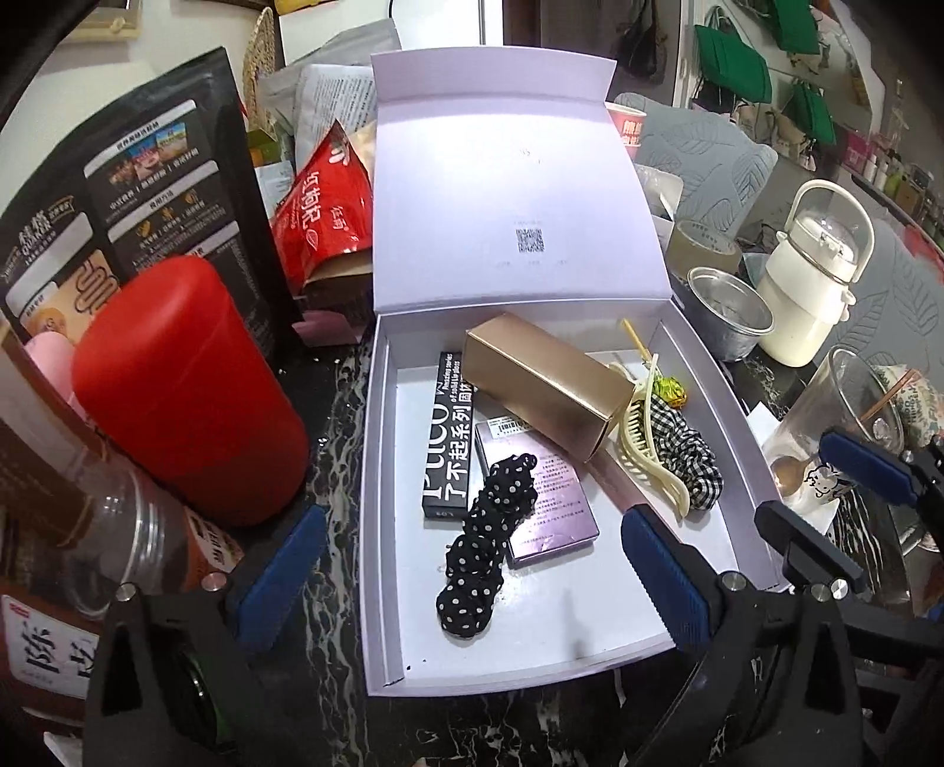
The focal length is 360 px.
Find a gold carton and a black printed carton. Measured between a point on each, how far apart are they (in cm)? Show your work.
Gold carton: pixel (543, 384), depth ≈ 19.2 cm
Black printed carton: pixel (449, 437), depth ≈ 21.3 cm
Difference in the image plane ≈ 6.0 cm
Depth difference = 21.3 - 19.2 = 2.1 cm
Total distance = √(difference in the image plane² + depth difference²) = √(6.0² + 2.1²) = 6.4 cm
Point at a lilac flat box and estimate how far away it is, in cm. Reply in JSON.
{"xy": [555, 508], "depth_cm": 18.7}
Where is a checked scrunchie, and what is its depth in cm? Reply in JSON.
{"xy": [697, 466], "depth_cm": 18.2}
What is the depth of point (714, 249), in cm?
36.2
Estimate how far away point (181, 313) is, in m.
0.11
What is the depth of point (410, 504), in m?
0.21
